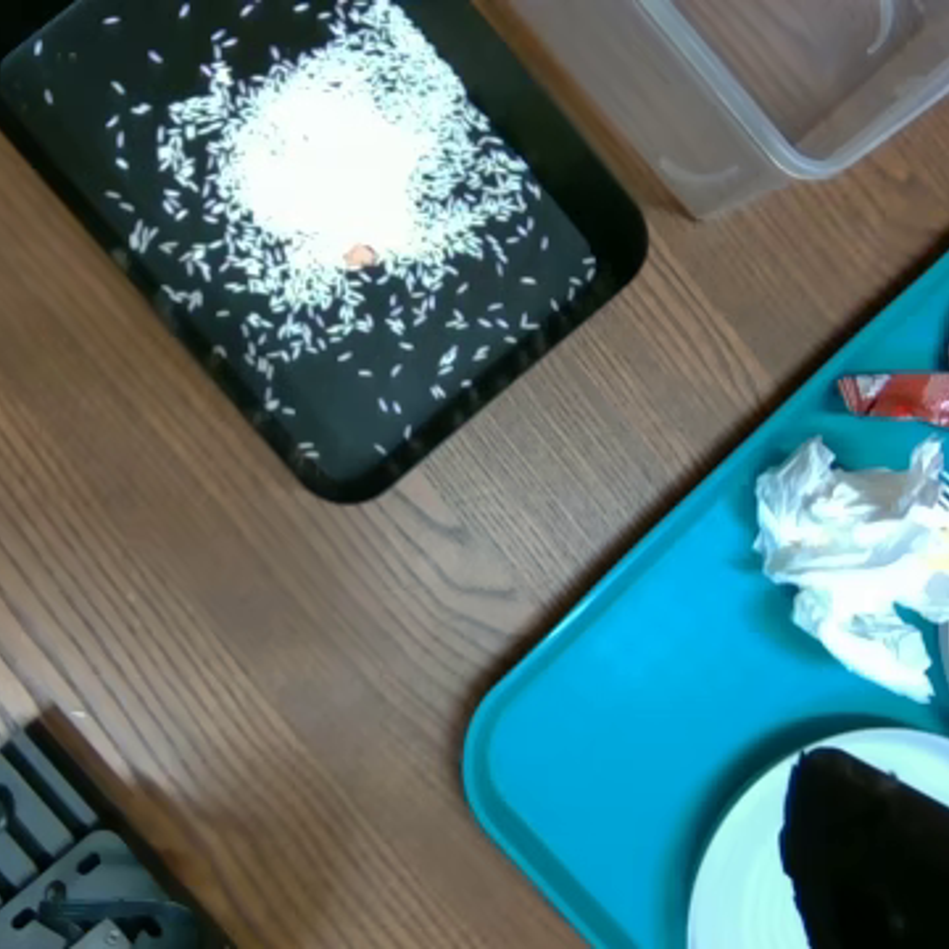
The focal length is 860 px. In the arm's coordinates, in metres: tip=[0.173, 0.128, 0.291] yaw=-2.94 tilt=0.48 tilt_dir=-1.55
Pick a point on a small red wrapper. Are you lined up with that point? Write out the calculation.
Small red wrapper: pixel (945, 399)
Spot straight below the gripper: (316, 559)
Offset right in the image ≈ 0.287 m
Offset up in the image ≈ 0.077 m
Image right, in the arm's axes = (cos(yaw), sin(yaw)) = (cos(-2.94), sin(-2.94)) = (-0.980, -0.200)
Image up, in the arm's axes = (-sin(yaw), cos(yaw)) = (0.200, -0.980)
Move = offset right × image right + offset up × image up = 0.287 × (-0.980, -0.200) + 0.077 × (0.200, -0.980) = (-0.266, -0.133) m
New position = tip + move = (0.173, 0.128) + (-0.266, -0.133) = (-0.093, -0.005) m
Distance to move = √((-0.266)² + (-0.133)²) = 0.297 m
Lined up (within 0.02 m)? 0.297 ≥ 0.02, so no
